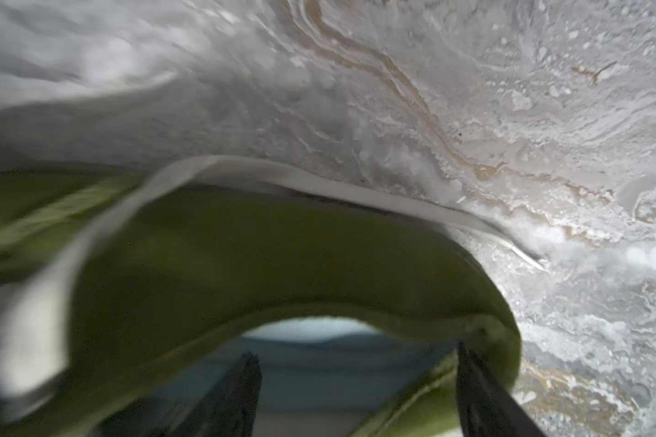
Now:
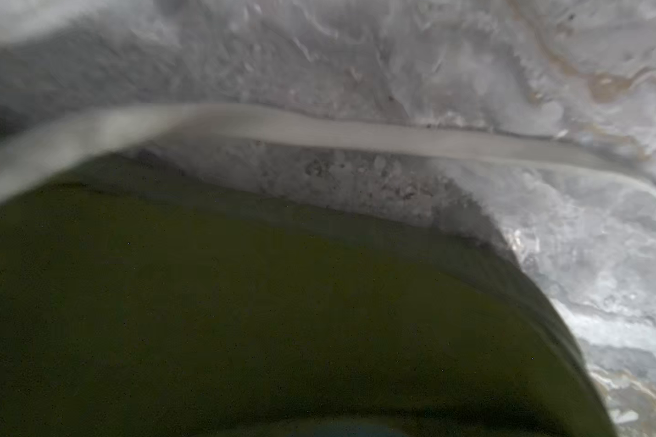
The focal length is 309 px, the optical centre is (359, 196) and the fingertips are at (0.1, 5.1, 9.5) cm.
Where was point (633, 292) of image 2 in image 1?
[517, 300]
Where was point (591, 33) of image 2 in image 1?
[471, 143]
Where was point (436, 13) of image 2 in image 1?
[386, 128]
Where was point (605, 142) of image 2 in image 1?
[487, 203]
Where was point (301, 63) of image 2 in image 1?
[303, 153]
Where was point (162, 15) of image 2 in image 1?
[211, 120]
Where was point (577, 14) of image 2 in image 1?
[463, 133]
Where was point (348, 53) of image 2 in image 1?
[334, 148]
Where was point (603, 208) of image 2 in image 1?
[491, 244]
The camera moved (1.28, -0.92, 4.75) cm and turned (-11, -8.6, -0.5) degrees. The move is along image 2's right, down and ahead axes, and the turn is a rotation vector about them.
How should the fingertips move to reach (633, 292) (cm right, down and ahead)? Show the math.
Match in image 1: (517, 300)
Lens distortion: small
Without the rotation = (517, 300) rotated by (11, 8.6, 0.5) degrees = (571, 245)
Parallax in x = 571 - 633 = -62 px
Pixels from centre = 571 - 359 = 212 px
Depth = (focal length × move right - pixels from centre × move ahead) / parallax = (309 × 1.28 - 212 × 4.75) / (-62) = (395.52 - 1007) / (-62) = -611.48 / (-62) = 9.9 cm
Right of the camera ≈ 8.8 cm
Down from the camera ≈ 2.9 cm
Offset = (right, down, depth) - fingertips = (8.8, 2.9, 9.9) - (0.1, 5.1, 9.5) = (8.7, -2.2, 0.4) cm
Between the fingers? no
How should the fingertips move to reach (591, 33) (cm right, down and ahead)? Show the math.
Match in image 1: (471, 143)
Lens distortion: small
Without the rotation = (471, 143) rotated by (11, 8.6, 0.5) degrees = (536, 74)
Parallax in x = 536 - 591 = -55 px
Pixels from centre = 536 - 359 = 177 px
Depth = (focal length × move right - pixels from centre × move ahead) / parallax = (309 × 1.28 - 177 × 4.75) / (-55) = (395.52 - 840.75) / (-55) = -445.23 / (-55) = 8.1 cm
Right of the camera ≈ 6.1 cm
Down from the camera ≈ -4.0 cm
Offset = (right, down, depth) - fingertips = (6.1, -4.0, 8.1) - (0.1, 5.1, 9.5) = (6.0, -9.1, -1.4) cm
Between the fingers? no
